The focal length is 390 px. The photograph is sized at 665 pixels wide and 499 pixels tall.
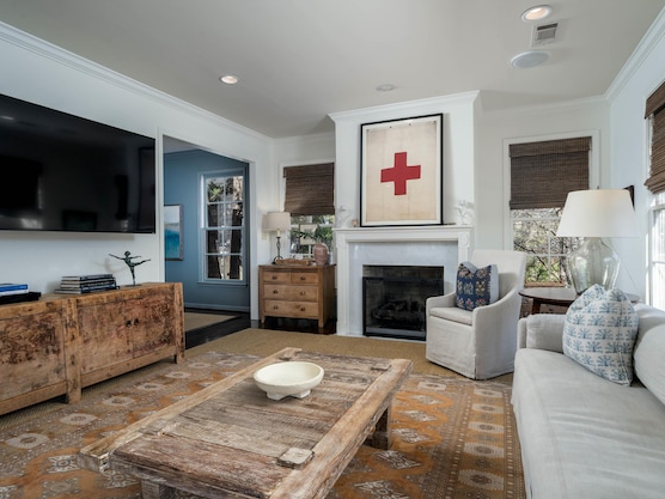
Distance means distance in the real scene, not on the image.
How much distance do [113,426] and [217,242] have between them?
4.10 metres

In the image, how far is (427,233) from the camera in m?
3.82

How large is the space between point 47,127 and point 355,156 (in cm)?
268

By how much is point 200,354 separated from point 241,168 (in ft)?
10.2

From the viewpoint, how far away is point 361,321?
4253 millimetres

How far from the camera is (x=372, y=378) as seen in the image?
5.41 feet

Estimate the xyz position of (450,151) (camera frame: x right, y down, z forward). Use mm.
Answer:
(1186, -985, 3808)

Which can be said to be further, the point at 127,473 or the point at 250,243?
the point at 250,243

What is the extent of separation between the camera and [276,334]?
4313mm

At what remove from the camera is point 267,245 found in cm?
529

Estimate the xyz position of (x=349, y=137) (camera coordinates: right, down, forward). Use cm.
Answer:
(20, -125, 426)

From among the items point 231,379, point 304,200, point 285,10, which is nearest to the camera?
point 231,379

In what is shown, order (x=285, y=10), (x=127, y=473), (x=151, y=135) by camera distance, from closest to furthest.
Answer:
(x=127, y=473)
(x=285, y=10)
(x=151, y=135)

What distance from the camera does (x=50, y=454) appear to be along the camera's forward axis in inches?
73.8

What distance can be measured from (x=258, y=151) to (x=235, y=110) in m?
0.97

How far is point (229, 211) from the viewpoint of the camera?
5965 mm

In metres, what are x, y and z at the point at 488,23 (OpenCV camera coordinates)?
(1.02, -1.48, 2.47)

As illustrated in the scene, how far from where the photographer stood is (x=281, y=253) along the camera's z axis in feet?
17.7

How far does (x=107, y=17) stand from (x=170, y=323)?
219cm

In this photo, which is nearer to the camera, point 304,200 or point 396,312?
point 396,312

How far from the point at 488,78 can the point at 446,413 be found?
2772 mm

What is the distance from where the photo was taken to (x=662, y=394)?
1278 millimetres

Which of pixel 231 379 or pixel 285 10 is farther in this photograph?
pixel 285 10
